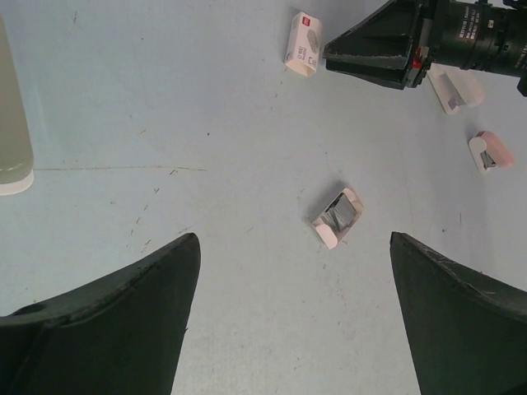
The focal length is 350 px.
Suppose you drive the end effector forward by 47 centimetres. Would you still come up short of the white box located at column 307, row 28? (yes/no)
No.
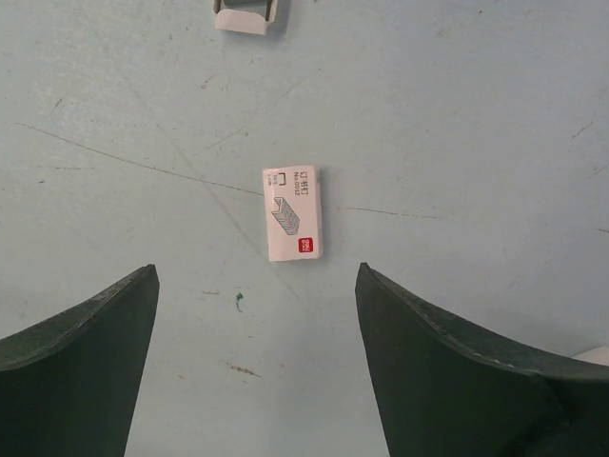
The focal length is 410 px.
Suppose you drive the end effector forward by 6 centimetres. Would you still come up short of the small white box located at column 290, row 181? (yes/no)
Yes.
